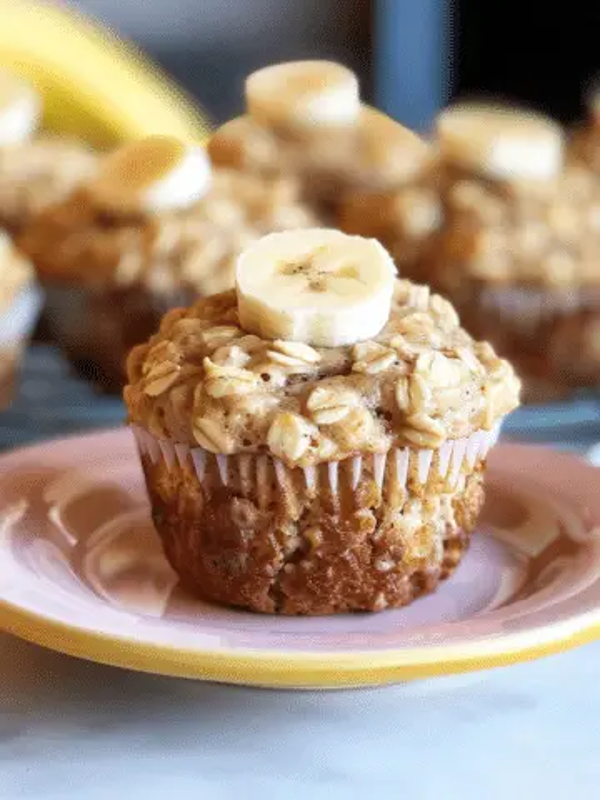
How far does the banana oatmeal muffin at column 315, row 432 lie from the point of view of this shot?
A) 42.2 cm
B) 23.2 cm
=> A) 42.2 cm
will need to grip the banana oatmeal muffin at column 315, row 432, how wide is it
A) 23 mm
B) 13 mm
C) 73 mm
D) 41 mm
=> C) 73 mm
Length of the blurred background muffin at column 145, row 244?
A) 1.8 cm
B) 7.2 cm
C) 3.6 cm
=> B) 7.2 cm
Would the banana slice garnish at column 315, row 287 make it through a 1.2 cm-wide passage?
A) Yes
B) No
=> B) No
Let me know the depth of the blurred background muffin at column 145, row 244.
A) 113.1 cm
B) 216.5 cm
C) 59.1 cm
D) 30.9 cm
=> C) 59.1 cm
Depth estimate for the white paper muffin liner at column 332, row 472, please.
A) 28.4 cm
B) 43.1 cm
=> B) 43.1 cm
